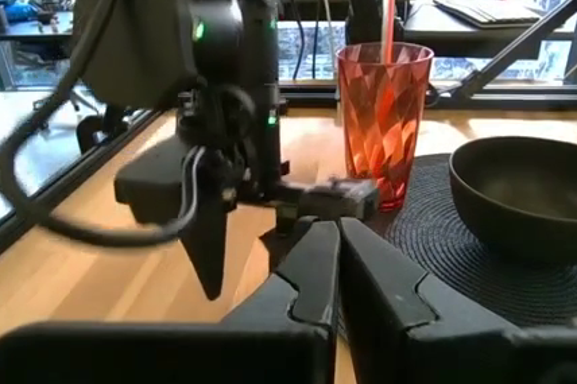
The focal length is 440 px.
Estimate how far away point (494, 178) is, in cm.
42.5
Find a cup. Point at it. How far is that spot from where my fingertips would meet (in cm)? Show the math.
Where the fingertips would meet: pixel (330, 239), depth ≈ 11.0 cm
Cup: pixel (383, 86), depth ≈ 40.2 cm
Forward = object depth - fingertip depth = 40.2 - 11.0 = 29.2 cm
Right of the fingertips ≈ 7.6 cm
Down from the fingertips ≈ -8.9 cm
Distance = √(forward² + right² + down²) = √(29.2² + 7.6² + (-8.9)²) = 31.5 cm
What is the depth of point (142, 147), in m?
0.632
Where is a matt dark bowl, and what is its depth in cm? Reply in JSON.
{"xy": [553, 201], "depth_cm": 40.4}
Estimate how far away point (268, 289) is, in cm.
6.9
